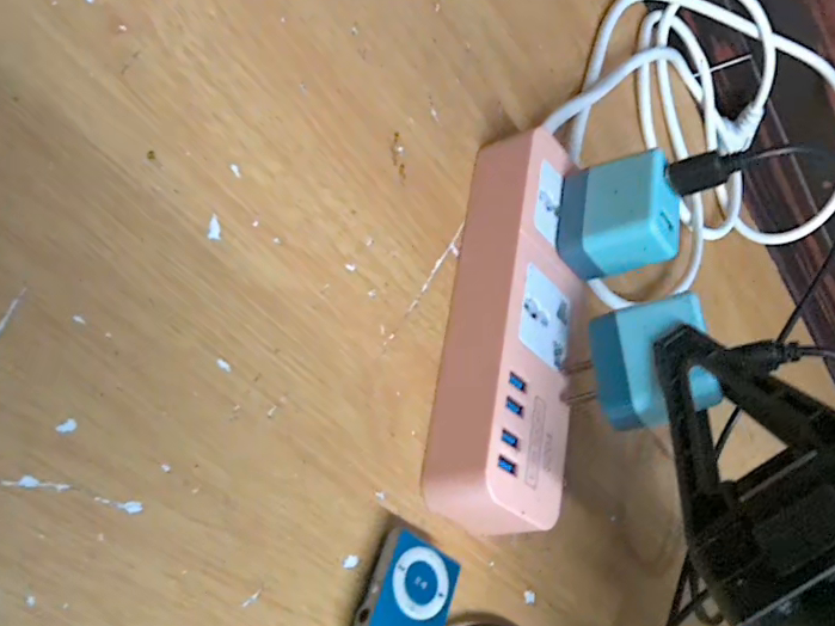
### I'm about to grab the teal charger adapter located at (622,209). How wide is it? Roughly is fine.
Around 52mm across.

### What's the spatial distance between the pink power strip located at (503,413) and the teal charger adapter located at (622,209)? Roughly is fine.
Best guess: 98mm.

